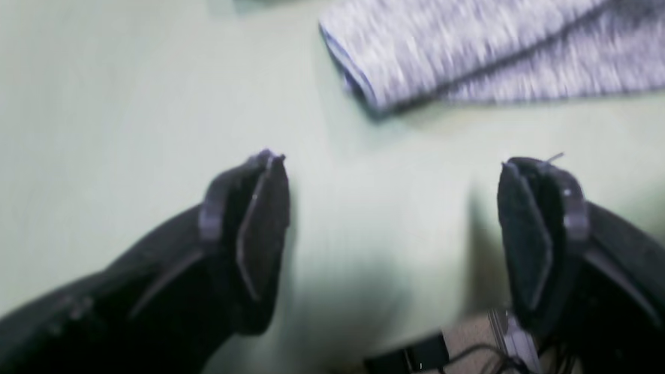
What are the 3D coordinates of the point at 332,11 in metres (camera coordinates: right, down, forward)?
(0.001, -0.065, 0.159)

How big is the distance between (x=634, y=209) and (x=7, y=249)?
0.227 meters

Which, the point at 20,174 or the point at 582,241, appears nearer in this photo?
the point at 582,241

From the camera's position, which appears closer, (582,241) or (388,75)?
(582,241)

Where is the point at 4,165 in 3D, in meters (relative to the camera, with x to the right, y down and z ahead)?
(-0.111, -0.007, 0.159)

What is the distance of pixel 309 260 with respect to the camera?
0.149m

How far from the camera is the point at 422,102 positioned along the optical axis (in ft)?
0.513

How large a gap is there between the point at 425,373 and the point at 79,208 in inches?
33.85

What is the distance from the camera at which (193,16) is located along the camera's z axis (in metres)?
0.165

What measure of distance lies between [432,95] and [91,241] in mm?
131

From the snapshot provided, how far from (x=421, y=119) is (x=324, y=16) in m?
0.052

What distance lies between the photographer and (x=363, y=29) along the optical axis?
0.152 metres

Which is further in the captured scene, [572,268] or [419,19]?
[419,19]

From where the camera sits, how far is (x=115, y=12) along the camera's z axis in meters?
0.165

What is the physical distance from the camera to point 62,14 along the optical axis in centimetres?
16.6

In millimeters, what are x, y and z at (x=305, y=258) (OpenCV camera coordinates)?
(-9, 26, 149)

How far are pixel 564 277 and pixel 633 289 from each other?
1.3 cm

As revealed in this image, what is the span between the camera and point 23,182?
15.7cm

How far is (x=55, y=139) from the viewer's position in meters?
0.159

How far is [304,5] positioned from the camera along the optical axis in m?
0.164
